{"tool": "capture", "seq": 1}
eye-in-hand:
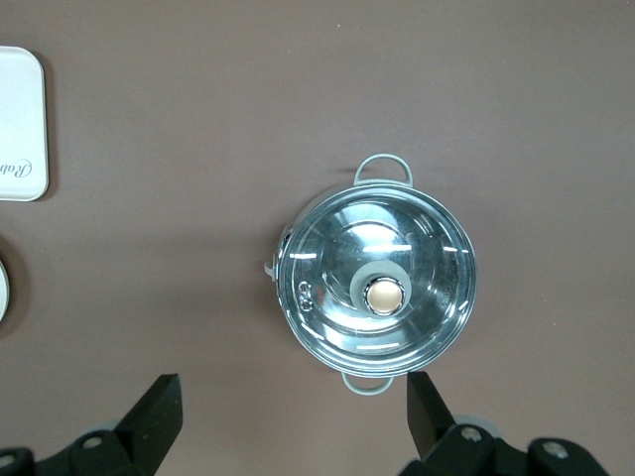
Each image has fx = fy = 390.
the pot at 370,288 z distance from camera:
16.7 in
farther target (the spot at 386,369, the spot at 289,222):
the spot at 289,222
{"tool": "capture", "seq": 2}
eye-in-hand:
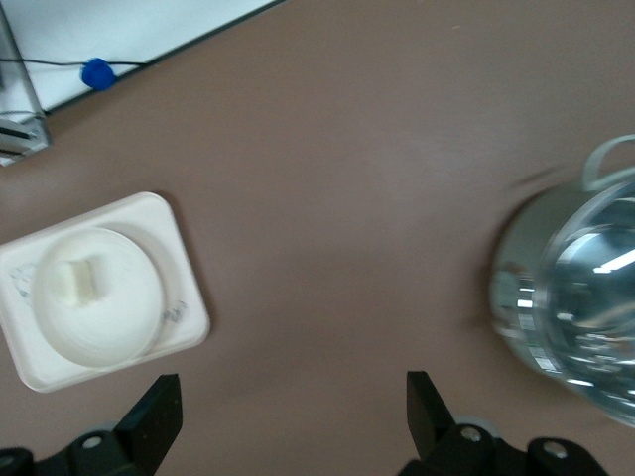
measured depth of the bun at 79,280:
20.7 in
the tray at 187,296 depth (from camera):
20.6 in
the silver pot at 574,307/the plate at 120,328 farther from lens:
the plate
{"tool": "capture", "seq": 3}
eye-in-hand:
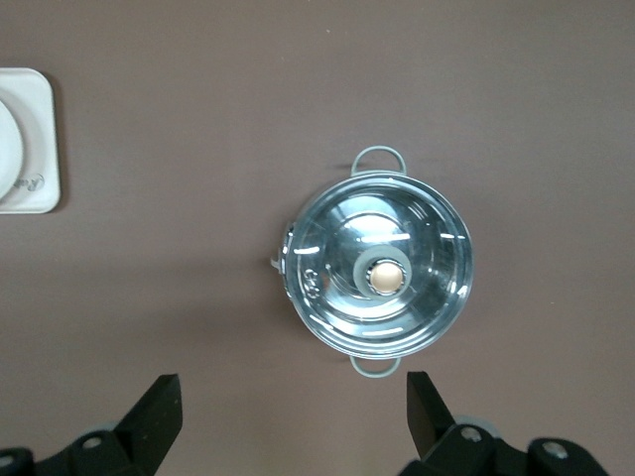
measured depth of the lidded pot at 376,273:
17.5 in
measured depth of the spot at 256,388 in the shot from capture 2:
20.8 in
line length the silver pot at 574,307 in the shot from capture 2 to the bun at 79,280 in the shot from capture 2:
24.9 in
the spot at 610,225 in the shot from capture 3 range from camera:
24.5 in
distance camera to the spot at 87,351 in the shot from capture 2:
21.4 in
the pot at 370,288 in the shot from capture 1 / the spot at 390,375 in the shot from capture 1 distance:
5.6 in
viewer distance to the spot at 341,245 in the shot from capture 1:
22.2 in
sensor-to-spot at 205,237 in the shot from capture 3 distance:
24.4 in
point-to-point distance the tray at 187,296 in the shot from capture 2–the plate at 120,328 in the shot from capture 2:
4.4 in
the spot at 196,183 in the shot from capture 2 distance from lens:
20.4 in
